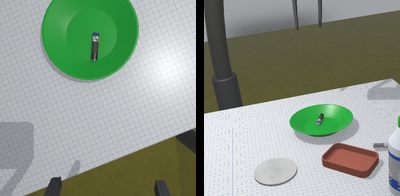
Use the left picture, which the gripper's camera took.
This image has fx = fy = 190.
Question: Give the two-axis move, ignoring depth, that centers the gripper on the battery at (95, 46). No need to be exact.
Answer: left by 2 centimeters; up by 3 centimeters

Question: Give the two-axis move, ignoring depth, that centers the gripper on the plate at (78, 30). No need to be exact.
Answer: left by 5 centimeters; up by 5 centimeters

